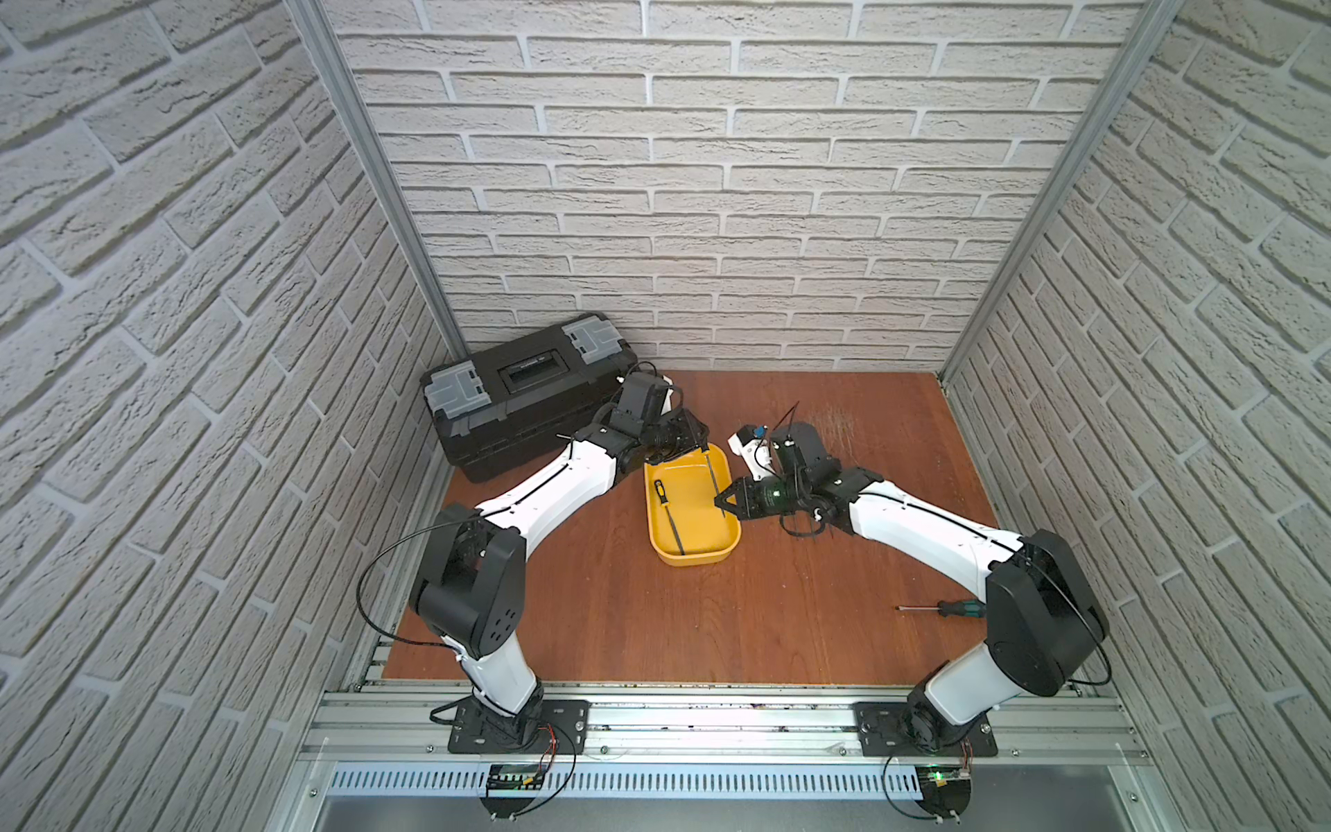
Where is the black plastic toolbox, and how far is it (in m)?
(514, 408), 0.941 m
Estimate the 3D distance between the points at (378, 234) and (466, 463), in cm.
44.2
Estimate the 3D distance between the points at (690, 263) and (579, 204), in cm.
24.4
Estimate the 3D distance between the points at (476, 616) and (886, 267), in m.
0.987
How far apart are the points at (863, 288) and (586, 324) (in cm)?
60.7
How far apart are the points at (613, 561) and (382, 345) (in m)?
0.578
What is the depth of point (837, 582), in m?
0.909
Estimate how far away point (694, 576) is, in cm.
91.3
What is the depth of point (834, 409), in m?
1.163
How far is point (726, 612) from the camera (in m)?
0.874
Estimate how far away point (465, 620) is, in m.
0.469
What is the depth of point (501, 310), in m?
1.142
